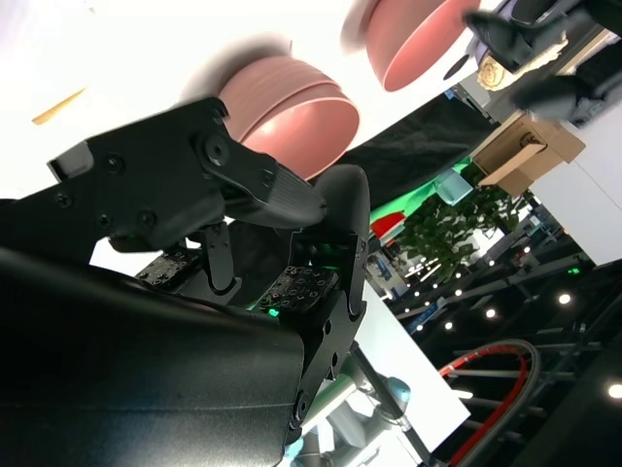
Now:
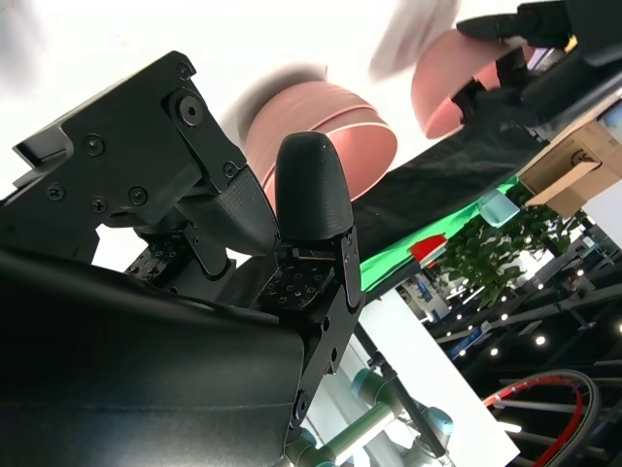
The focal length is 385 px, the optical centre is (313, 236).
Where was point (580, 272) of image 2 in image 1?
[527, 249]
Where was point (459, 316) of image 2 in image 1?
[416, 293]
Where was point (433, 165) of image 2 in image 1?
[393, 145]
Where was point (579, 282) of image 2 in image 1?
[526, 258]
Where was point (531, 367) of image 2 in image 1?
[482, 338]
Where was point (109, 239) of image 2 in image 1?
hidden
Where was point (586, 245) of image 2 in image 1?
[533, 224]
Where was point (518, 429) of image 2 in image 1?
[470, 395]
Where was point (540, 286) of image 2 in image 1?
[491, 263]
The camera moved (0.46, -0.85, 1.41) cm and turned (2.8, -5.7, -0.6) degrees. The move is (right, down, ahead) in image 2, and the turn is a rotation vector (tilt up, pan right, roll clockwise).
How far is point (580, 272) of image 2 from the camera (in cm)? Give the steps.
Match in image 1: (527, 249)
Lens distortion: small
Without the rotation = (527, 249) rotated by (-2.8, 5.7, 0.6) degrees = (581, 272)
Shift in x = 581 - 580 = 1 px, too small to triangulate
Depth by eye ≈ 482.4 cm
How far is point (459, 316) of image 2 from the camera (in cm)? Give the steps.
Match in image 1: (416, 293)
Lens distortion: small
Without the rotation = (416, 293) rotated by (-2.8, 5.7, 0.6) degrees = (459, 316)
Shift in x = 459 - 459 = 0 px, too small to triangulate
Depth by eye ≈ 570.8 cm
